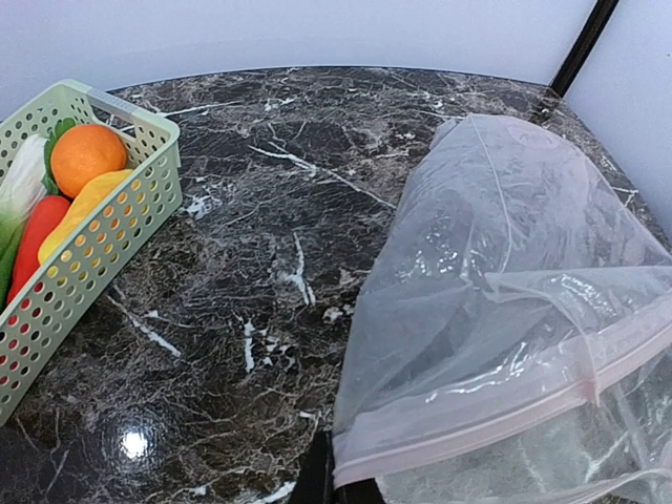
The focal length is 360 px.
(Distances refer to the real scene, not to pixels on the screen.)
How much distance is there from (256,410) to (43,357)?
6.89 inches

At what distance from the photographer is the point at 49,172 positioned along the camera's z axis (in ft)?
0.872

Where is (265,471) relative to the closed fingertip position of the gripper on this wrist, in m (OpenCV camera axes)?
(-0.045, 0.095, 0.121)

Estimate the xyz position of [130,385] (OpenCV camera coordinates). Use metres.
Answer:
(-0.146, 0.098, 0.229)

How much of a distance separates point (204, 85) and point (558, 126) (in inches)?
22.92

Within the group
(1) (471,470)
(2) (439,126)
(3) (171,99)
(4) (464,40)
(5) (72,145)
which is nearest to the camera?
(1) (471,470)

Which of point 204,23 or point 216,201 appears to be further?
point 204,23

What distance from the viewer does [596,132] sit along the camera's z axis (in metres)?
0.597

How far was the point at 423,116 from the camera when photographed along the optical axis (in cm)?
45.1

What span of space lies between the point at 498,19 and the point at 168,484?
2.528ft

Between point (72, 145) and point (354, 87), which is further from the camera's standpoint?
point (354, 87)

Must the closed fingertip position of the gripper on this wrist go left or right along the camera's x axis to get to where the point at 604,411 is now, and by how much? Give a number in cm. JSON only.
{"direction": "right", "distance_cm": 24.2}

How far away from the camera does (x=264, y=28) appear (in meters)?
0.441

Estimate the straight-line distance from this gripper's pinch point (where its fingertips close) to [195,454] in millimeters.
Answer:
174

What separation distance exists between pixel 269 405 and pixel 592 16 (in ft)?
2.903

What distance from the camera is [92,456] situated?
0.637ft

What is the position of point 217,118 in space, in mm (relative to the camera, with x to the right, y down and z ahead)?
(-129, -160, 392)

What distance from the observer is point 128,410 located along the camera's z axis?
21.9 cm

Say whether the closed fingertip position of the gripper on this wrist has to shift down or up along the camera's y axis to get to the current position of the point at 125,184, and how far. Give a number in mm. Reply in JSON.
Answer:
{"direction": "up", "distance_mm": 102}

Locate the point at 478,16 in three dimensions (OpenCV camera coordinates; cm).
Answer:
(26.0, -40.8, 48.9)

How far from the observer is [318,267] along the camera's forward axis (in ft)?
1.002

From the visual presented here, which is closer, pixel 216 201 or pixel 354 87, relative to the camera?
pixel 216 201

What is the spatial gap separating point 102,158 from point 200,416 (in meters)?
0.227

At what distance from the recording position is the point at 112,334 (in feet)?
0.808

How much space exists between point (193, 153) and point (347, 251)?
0.638 ft

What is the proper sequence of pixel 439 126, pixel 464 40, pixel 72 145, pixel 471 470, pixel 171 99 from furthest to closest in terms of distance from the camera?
pixel 464 40 > pixel 439 126 > pixel 171 99 > pixel 72 145 > pixel 471 470

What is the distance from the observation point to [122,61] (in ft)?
1.330
